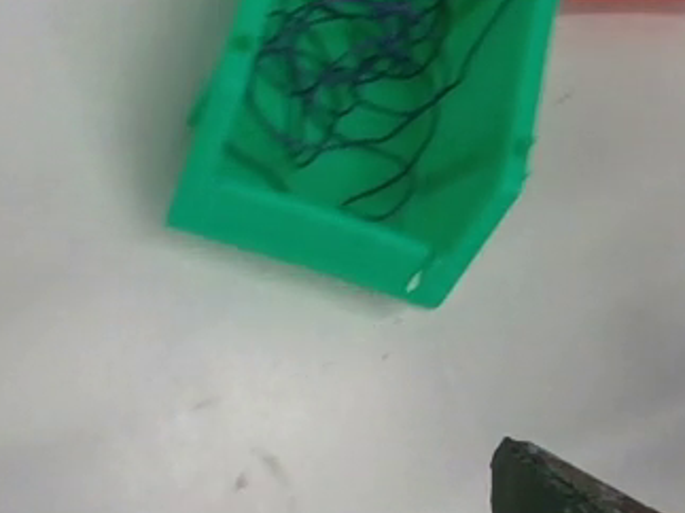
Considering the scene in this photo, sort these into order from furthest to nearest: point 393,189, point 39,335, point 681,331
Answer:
point 681,331 > point 393,189 > point 39,335

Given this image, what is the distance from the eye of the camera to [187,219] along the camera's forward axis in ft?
1.172

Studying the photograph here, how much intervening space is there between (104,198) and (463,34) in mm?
176

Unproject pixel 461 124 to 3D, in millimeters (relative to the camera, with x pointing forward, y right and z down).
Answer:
(397, 47, -54)

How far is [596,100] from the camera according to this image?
46.9 centimetres

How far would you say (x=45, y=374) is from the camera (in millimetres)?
349

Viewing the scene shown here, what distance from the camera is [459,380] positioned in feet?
1.360

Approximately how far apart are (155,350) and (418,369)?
0.117 m

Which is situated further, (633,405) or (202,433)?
(633,405)

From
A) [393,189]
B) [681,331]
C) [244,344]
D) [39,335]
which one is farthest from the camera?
[681,331]

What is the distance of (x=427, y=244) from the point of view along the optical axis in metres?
0.377

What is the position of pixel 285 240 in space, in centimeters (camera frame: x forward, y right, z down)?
(36.4, -2.3, -0.6)

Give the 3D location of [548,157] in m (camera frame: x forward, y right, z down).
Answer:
(0.453, 0.094, -0.045)

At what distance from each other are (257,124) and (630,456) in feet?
0.756

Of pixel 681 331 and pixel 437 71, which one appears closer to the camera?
pixel 437 71

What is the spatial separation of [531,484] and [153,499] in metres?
0.253

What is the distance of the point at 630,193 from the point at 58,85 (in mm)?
273

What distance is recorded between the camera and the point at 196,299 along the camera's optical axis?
37.7 cm

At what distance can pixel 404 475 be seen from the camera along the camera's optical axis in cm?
39.6

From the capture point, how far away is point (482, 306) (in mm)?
426

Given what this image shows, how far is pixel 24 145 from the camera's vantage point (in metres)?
0.363

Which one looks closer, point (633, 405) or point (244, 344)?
point (244, 344)

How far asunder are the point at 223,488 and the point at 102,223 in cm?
11.8
